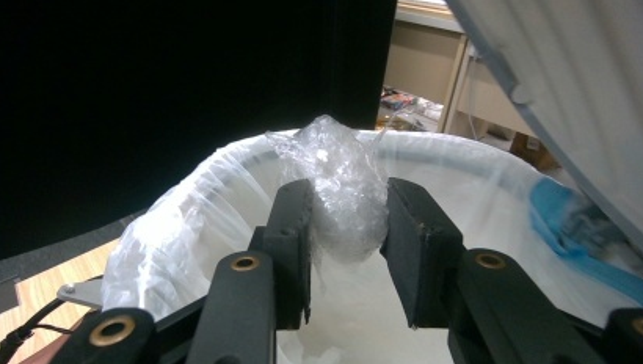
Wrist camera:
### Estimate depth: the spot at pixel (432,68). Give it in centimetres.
153 cm

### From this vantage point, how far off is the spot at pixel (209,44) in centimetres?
75 cm

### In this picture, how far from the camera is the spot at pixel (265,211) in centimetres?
23 cm

